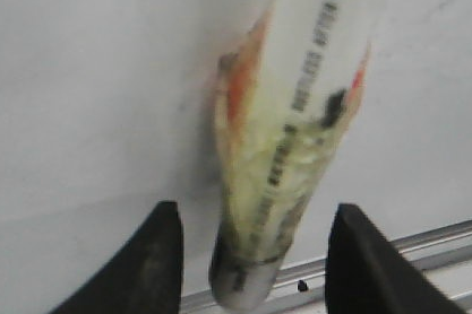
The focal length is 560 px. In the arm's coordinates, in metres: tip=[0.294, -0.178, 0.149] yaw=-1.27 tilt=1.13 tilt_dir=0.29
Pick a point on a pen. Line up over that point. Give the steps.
Pen: pixel (320, 61)
Where the gripper would land: (256, 242)
Error right in the image ≈ 0.005 m
Error up in the image ≈ -0.003 m
Image right, in the arm's axes = (cos(yaw), sin(yaw)) = (cos(-1.27), sin(-1.27)) = (0.296, -0.955)
Image up, in the arm's axes = (-sin(yaw), cos(yaw)) = (0.955, 0.296)
Move = error right × image right + error up × image up = 0.005 × (0.296, -0.955) + (-0.003) × (0.955, 0.296) = (-0.001, -0.006) m
Target = tip + move = (0.294, -0.178) + (-0.001, -0.006) = (0.293, -0.184) m
Length of the move = √((-0.001)² + (-0.006)²) = 0.006 m
Lined up before moving (within 0.02 m)? 0.006 < 0.02, so yes
